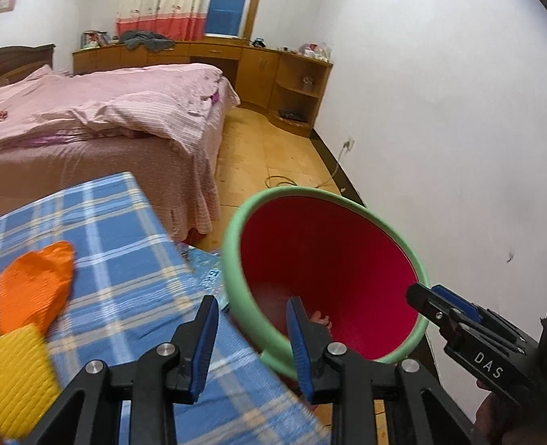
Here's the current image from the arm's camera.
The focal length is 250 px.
Any idea how far the blue plaid table at column 114, row 231 is from the spot at pixel column 291, row 127?
[a] 3.886 meters
[b] 2.340 meters
[b]
What depth does the camera see the blue plaid table at column 114, row 231 at?
[a] 0.237 meters
[b] 2.378 meters
[c] 0.511 meters
[d] 1.102 meters
[a]
Distance from camera: which is greater, the spot at pixel column 291, row 127 or the white wall at column 459, row 155?
[a] the spot at pixel column 291, row 127
[b] the white wall at column 459, row 155
[a]
Does the camera see the spot at pixel column 62, row 231 at a greater distance than the spot at pixel column 121, row 291?
[a] No
[b] Yes
[b]
please estimate depth for the spot at pixel column 164, row 320
[a] 0.068 meters
[b] 0.110 meters
[c] 0.178 meters
[d] 0.042 meters
[c]
The spot at pixel column 236, row 222 to the white wall at column 459, row 155, how far?
[a] 0.896 meters
[b] 1.599 meters
[c] 2.856 meters
[a]
Quick one: depth of the spot at pixel column 236, row 222?
[a] 0.057 meters
[b] 0.027 meters
[c] 0.117 meters
[d] 0.242 meters
[d]
